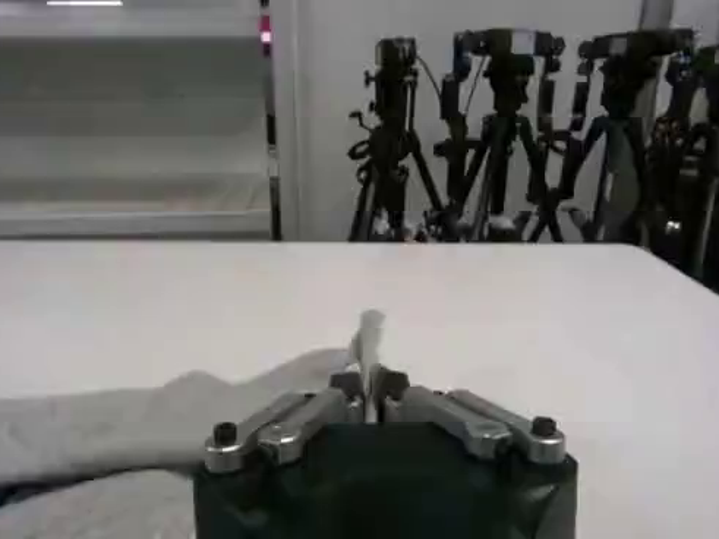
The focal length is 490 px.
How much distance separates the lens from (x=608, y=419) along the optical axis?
0.30 meters

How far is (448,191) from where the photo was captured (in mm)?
1127

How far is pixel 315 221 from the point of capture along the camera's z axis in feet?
5.03

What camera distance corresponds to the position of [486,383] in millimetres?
339

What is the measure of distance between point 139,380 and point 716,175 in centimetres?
129.5

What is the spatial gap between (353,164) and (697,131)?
2.918 feet

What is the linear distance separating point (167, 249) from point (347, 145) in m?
0.97

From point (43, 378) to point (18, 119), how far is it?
1.21 m

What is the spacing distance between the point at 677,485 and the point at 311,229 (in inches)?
52.77

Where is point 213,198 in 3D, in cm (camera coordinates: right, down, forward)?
(-33.9, -16.4, 112.2)

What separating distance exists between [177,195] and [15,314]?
73.6 centimetres

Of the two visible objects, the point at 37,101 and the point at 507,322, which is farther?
the point at 37,101

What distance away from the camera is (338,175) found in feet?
4.91

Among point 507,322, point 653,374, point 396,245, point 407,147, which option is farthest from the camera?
point 407,147

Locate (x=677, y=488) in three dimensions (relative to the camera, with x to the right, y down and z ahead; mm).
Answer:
(168, 116, 252)

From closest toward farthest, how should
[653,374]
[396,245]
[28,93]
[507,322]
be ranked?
[653,374], [507,322], [396,245], [28,93]

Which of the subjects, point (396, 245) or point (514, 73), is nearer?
point (396, 245)

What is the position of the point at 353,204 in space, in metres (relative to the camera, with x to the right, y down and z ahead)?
(-0.019, -0.204, 1.533)

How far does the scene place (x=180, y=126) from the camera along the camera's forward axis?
1.27 meters

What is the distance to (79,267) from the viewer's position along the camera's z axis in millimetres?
536

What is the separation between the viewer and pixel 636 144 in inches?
43.71

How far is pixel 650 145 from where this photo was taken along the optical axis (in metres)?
1.10

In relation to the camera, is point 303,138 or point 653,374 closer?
point 653,374
